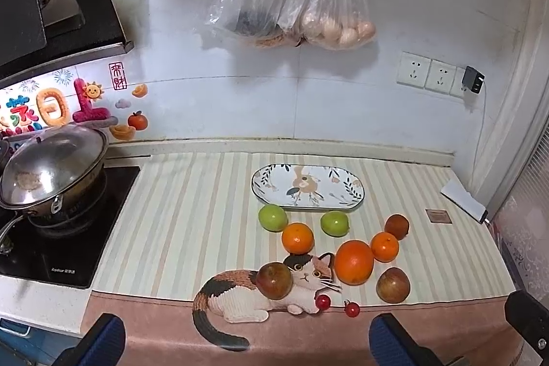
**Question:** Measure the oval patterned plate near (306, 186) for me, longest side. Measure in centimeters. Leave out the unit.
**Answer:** 28.7

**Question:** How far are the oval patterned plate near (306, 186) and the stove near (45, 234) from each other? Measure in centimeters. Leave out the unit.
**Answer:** 68.0

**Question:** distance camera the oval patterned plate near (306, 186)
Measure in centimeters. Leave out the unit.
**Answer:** 73.4

